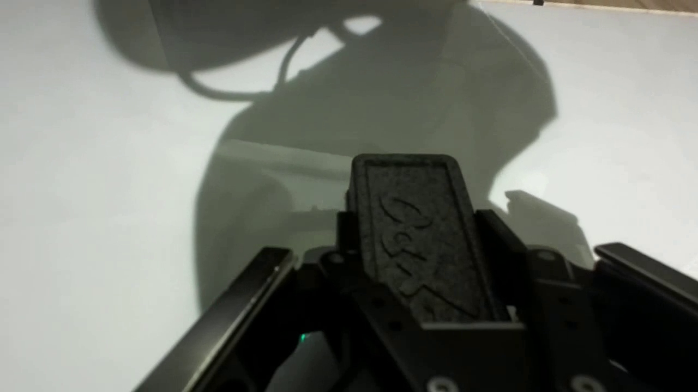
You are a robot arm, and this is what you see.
Prompt: depth of the black eraser near 412,212
Response: The distance from the camera to the black eraser near 412,212 is 17 cm.

Prompt: Is the spot at pixel 188,73 more than 14 cm from where the picture was taken?
Response: Yep.

Prompt: Which is nearer in depth, the spot at pixel 169,97 or the spot at pixel 473,290?
Response: Comparing the spot at pixel 169,97 and the spot at pixel 473,290, the smaller distance from the camera belongs to the spot at pixel 473,290.

Prompt: Does the camera see the spot at pixel 384,179 from a shorter distance than the spot at pixel 618,20?
Response: Yep.

